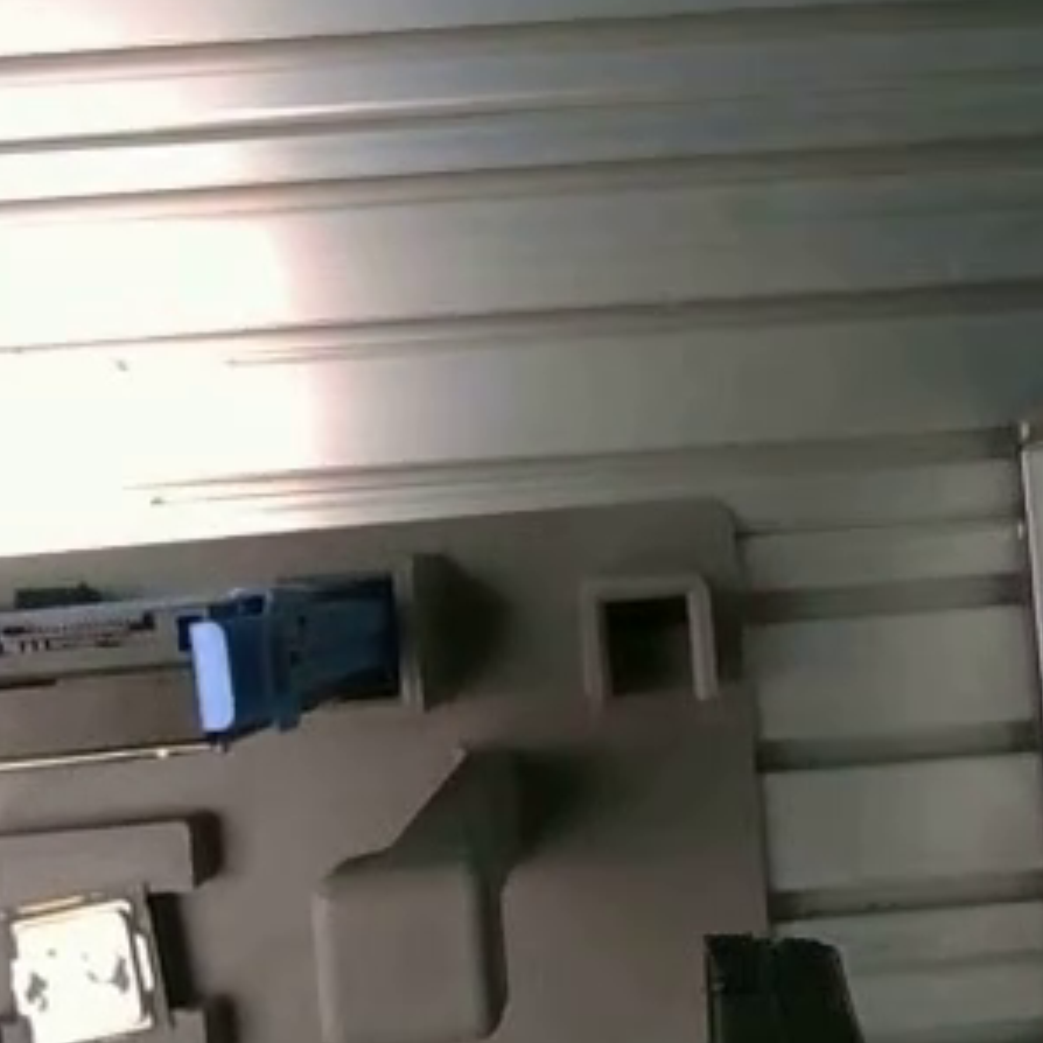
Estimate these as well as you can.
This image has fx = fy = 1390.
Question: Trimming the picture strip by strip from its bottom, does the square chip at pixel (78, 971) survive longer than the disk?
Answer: no

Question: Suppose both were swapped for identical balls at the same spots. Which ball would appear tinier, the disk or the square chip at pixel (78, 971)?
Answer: the square chip

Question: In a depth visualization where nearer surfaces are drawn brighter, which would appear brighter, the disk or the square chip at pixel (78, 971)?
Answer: the disk

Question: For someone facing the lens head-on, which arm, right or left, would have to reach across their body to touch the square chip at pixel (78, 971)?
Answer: left

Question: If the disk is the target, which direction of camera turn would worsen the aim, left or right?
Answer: right

